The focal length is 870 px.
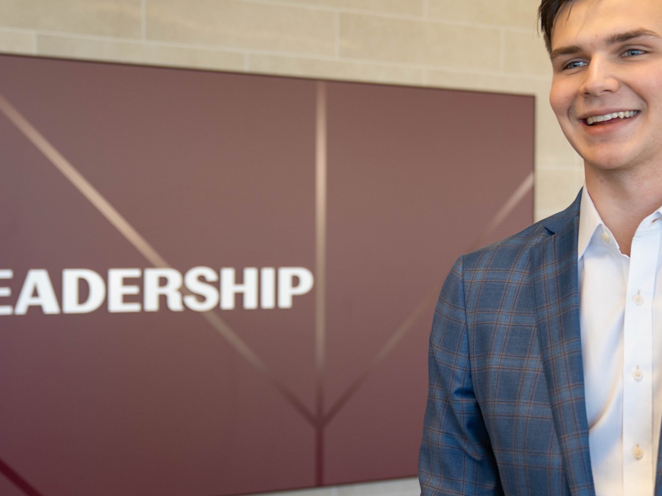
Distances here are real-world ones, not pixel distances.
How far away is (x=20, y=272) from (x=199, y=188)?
516 mm

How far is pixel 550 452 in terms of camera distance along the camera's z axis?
1155 millimetres

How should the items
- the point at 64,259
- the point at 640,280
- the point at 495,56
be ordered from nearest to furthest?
the point at 640,280 < the point at 64,259 < the point at 495,56

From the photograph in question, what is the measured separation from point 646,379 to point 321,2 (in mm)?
1791

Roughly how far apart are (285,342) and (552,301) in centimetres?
141

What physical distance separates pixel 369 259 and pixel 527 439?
58.2 inches

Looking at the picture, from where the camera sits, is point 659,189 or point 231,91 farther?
point 231,91

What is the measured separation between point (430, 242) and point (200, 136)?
0.76 metres

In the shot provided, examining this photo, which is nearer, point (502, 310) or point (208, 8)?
point (502, 310)

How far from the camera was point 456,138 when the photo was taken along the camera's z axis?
2715mm

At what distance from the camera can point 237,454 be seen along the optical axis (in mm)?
2504

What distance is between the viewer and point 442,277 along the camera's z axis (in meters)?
2.68

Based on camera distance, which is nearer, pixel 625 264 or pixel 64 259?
pixel 625 264

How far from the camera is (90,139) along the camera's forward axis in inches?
93.9

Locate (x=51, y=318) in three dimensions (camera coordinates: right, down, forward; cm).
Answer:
(-73, 19, 235)

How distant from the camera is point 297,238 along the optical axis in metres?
2.56

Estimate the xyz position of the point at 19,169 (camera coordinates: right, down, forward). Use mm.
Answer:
(-797, -201, 2325)

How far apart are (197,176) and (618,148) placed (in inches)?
59.5

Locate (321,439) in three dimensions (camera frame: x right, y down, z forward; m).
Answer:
(-0.03, 0.57, 2.58)

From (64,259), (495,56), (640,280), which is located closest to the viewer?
(640,280)

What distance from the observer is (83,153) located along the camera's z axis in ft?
7.80

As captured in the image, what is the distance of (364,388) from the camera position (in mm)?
2627

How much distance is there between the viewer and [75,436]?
2.37m
